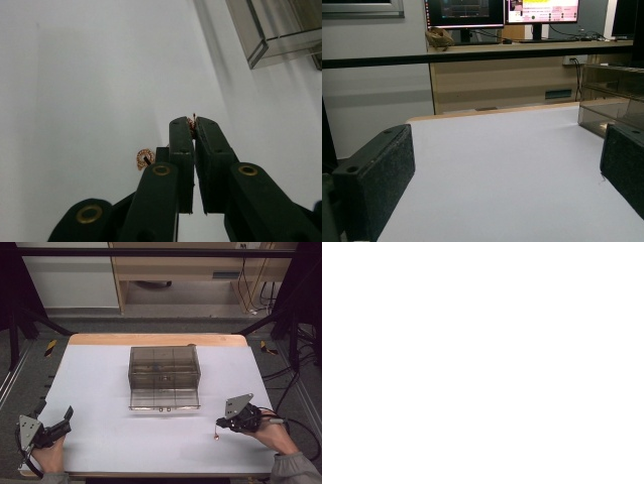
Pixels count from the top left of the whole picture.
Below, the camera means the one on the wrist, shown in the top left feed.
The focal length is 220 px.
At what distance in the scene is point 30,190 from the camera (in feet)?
0.494

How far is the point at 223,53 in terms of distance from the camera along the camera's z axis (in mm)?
189

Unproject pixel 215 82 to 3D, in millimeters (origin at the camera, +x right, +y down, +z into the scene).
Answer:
(46, -33, 182)

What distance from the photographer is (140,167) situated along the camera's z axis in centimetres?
16.0

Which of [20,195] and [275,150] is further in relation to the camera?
[275,150]

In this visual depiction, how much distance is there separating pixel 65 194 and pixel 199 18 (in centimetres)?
17.9

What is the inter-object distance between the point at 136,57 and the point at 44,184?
115mm

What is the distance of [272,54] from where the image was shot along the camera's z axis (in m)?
0.147

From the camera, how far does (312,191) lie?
6.55 inches

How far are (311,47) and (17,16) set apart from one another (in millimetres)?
231

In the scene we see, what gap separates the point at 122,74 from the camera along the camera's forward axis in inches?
6.95

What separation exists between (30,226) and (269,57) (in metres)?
0.196

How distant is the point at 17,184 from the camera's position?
0.151 meters

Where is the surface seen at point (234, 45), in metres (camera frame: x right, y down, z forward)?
(0.066, -0.068, 0.193)

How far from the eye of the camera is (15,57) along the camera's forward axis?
6.77 inches

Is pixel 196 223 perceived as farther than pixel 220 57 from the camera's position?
No
